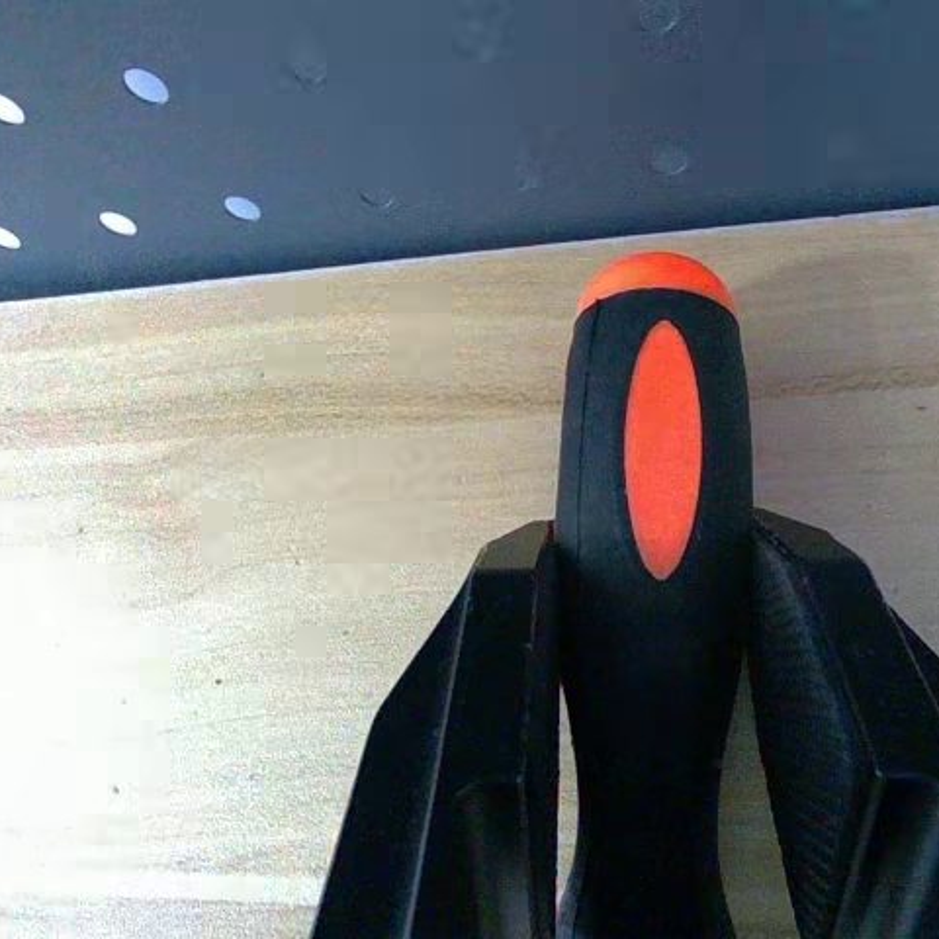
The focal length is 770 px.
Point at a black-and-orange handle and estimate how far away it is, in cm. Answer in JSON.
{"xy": [652, 517], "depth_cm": 8.5}
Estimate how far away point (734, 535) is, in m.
0.088
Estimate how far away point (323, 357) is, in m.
0.138
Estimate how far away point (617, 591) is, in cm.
8.4
